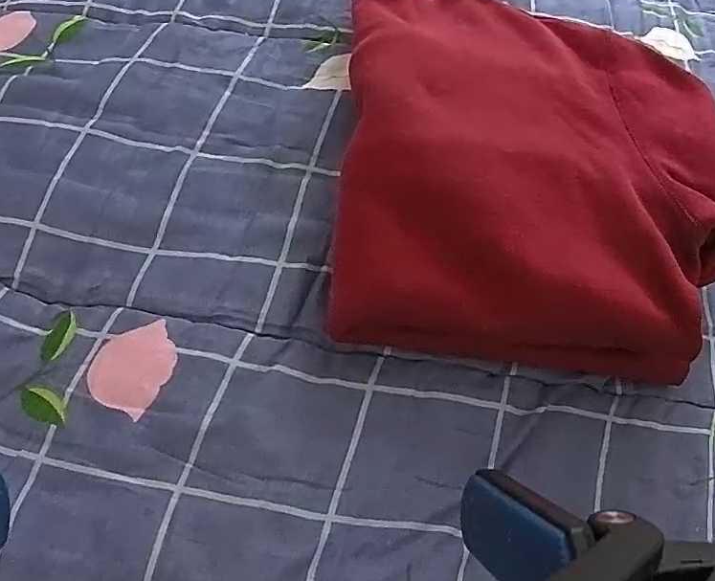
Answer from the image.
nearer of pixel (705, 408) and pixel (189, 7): Pixel (705, 408)
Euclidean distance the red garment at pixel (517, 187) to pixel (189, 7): 27 centimetres
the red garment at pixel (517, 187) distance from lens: 35 centimetres
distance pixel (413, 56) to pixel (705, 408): 26 centimetres
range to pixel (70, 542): 28 centimetres
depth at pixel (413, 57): 40 centimetres
